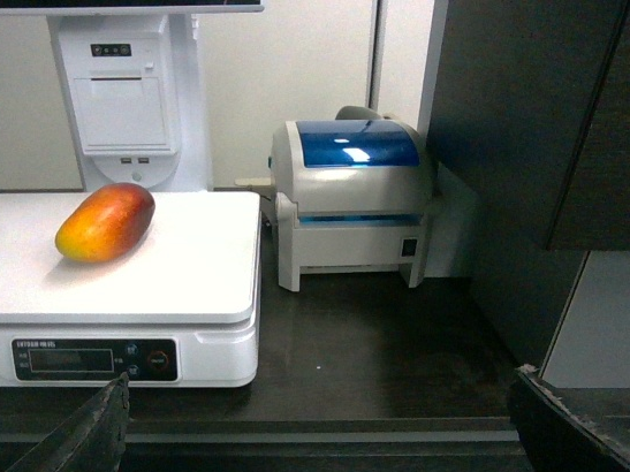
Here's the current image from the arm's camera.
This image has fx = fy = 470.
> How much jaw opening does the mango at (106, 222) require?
The width across the mango at (106, 222) works out to 60 mm.
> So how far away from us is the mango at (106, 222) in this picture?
The z-distance from the camera to the mango at (106, 222) is 407 mm.
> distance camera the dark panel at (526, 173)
The estimated depth of the dark panel at (526, 173) from the camera is 304 mm.
